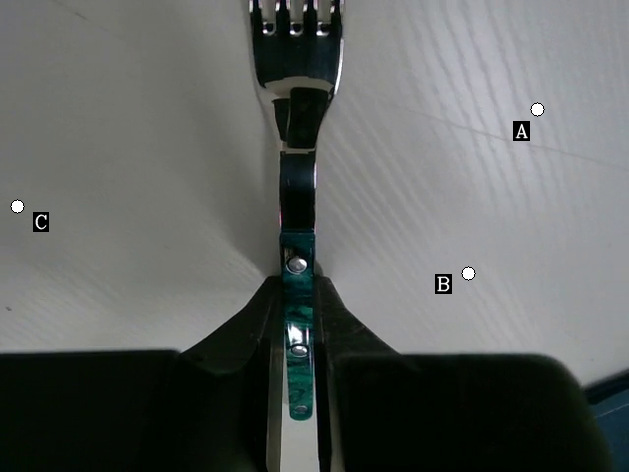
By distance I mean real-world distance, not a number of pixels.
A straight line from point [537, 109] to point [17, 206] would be 17.1 cm long.
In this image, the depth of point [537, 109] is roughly 11.7 cm.
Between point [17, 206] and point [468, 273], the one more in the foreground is point [17, 206].
